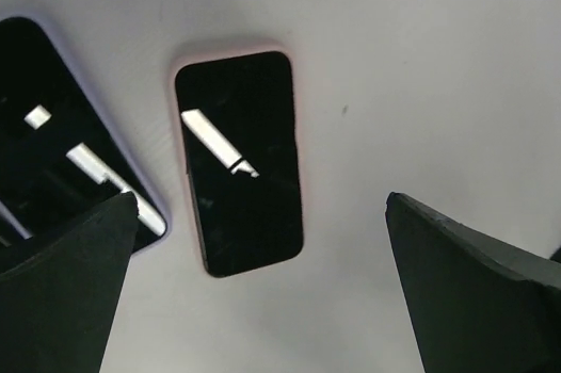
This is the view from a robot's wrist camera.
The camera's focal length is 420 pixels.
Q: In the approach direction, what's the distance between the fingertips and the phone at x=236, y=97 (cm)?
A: About 9.8 centimetres.
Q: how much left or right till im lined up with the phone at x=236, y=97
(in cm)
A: Left 1.6 centimetres.
